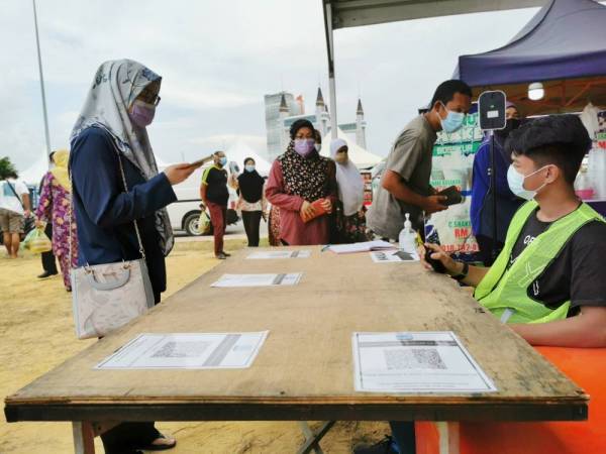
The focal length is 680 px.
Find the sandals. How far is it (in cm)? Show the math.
Location: (160, 444)
Edge pixels: (138, 448), (176, 440)
Span in pixels = √((176 − 138)² + (448 − 440)²) = 39 px
Physical span ≈ 12.5 cm
Depth = focal length × physical span / span in pixels = 680 × 12.5 / 39 = 217.9 cm
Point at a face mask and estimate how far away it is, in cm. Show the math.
Location: (519, 183)
Edge pixels: (507, 175), (538, 191)
Span in pixels = √((538 − 507)² + (191 − 175)²) = 35 px
Physical span ≈ 10.3 cm
Depth = focal length × physical span / span in pixels = 680 × 10.3 / 35 = 200.1 cm
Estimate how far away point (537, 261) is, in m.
1.746
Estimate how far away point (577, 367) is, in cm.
155.9
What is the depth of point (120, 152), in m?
2.028
